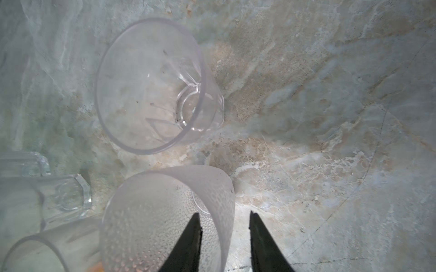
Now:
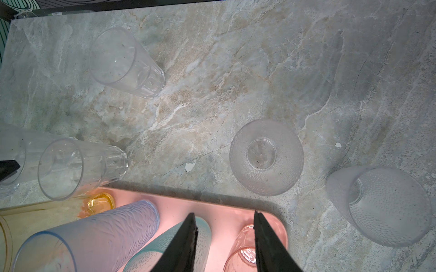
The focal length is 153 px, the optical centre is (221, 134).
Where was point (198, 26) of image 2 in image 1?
[298, 20]
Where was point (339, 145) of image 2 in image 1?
out of view
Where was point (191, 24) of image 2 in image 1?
[283, 15]
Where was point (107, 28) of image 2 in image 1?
[134, 5]
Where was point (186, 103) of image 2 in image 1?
[261, 162]
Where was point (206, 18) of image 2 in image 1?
[316, 6]
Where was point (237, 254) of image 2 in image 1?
out of view
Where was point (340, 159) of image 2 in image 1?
out of view
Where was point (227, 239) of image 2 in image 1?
out of view
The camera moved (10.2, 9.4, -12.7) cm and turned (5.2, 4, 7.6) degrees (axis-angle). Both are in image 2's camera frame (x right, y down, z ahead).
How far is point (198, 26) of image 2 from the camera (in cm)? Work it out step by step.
Match in image 1: (298, 20)
Lens distortion: small, but non-square pixels can throw off triangulation
Depth ≈ 30.6 cm
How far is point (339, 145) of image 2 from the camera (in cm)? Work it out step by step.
Match in image 1: out of view, so can't triangulate
Depth ≈ 24.2 cm
